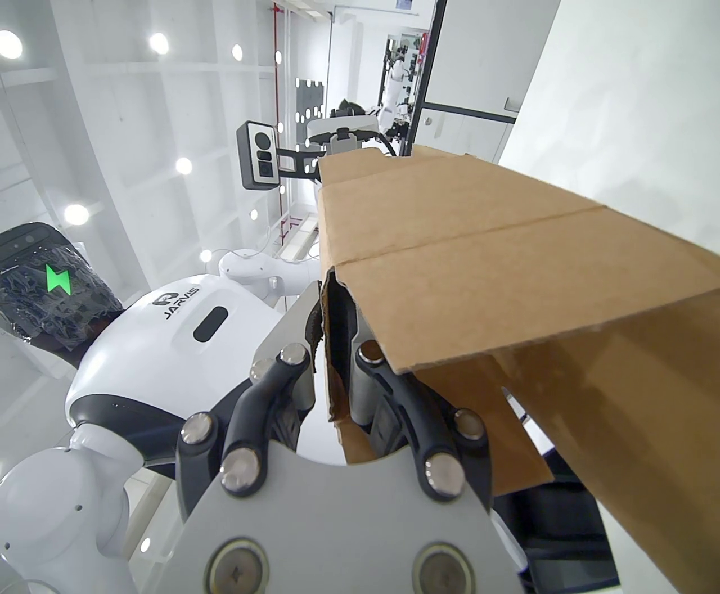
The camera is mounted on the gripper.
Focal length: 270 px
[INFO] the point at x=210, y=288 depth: 42.3 centimetres
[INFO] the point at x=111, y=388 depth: 31.3 centimetres
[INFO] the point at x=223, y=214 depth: 594.3 centimetres
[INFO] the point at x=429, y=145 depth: 87.8 centimetres
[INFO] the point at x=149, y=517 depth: 362.1 centimetres
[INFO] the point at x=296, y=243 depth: 764.5 centimetres
